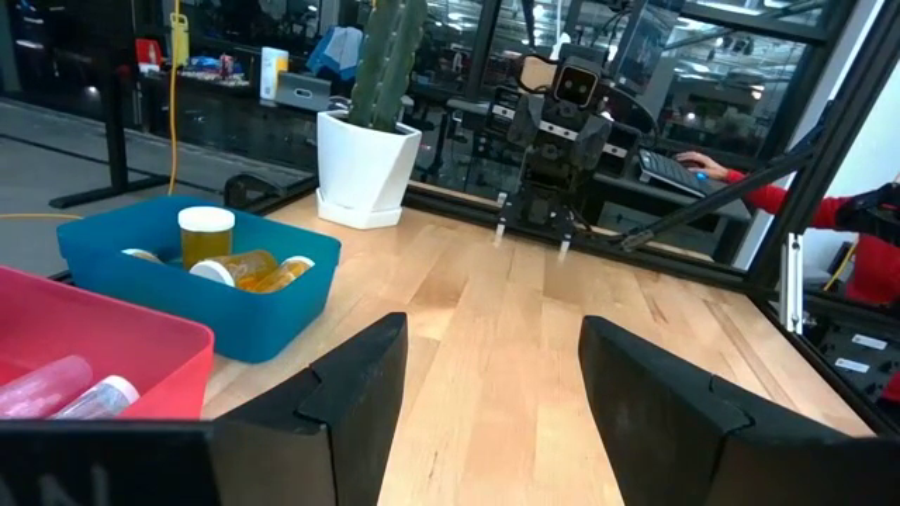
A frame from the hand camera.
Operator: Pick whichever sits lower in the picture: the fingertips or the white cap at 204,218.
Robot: The fingertips are lower in the picture.
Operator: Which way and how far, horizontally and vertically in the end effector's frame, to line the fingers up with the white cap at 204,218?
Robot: The gripper should go 23.8 cm to the left and 5.1 cm down.
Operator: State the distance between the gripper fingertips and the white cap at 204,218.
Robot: Close to 38.8 cm.
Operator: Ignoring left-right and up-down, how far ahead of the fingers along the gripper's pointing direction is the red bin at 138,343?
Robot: 15.1 cm.
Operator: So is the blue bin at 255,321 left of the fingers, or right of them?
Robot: Confirmed: left.
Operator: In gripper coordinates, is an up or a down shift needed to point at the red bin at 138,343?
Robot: In gripper coordinates, the vertical direction toward the red bin at 138,343 is down.
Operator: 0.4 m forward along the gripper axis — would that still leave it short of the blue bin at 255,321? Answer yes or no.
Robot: no
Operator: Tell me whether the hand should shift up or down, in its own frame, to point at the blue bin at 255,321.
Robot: For pointing at the blue bin at 255,321, the required vertical shift in gripper coordinates is down.
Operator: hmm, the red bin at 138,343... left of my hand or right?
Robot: Hmm, left.
